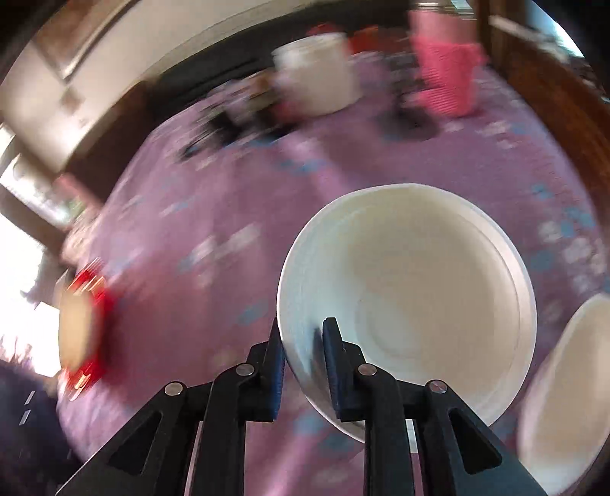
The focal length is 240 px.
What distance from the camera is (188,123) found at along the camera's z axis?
443 mm

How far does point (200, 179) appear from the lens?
30.5cm

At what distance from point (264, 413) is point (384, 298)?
10.0 cm

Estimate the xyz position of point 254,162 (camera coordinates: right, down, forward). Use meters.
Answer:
(-0.060, -0.129, 0.276)

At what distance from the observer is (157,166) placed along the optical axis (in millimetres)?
394

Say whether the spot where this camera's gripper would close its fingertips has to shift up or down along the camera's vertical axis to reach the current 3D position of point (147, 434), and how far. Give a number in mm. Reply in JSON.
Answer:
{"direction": "down", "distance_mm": 18}

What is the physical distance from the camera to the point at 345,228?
0.444 feet

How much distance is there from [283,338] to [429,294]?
97mm

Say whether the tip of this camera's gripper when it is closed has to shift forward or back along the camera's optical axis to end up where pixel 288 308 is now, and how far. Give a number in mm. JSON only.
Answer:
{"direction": "back", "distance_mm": 22}

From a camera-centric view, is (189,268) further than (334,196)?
Yes

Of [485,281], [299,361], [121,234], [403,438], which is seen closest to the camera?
[403,438]

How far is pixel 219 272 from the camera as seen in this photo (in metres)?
0.223

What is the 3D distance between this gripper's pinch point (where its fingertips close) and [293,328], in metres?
0.028

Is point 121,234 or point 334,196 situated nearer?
point 334,196

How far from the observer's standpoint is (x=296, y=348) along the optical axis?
0.097 metres

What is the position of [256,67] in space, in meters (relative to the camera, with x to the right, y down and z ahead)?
(-0.247, -1.088, 0.945)

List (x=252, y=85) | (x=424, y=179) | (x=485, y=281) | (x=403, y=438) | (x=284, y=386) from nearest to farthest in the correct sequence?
(x=403, y=438)
(x=485, y=281)
(x=284, y=386)
(x=424, y=179)
(x=252, y=85)

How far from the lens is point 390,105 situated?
25.1cm

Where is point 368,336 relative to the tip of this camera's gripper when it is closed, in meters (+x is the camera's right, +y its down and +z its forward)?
(0.038, 0.006, 0.000)

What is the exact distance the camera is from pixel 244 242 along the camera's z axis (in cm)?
22.8

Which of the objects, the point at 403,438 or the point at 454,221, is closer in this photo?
the point at 403,438

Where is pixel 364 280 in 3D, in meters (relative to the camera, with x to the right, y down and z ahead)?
(0.038, 0.010, 0.138)

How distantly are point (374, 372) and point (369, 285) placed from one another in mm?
72

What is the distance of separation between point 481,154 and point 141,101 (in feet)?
6.204

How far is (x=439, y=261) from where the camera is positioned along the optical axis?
0.134 meters

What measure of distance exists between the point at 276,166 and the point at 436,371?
25.5cm

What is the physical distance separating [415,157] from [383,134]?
5.2 cm
